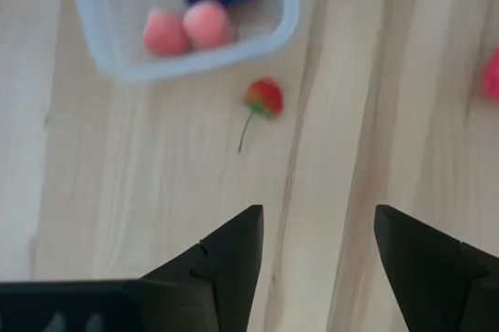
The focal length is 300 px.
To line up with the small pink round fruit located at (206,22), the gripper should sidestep left.
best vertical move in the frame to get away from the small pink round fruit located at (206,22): down
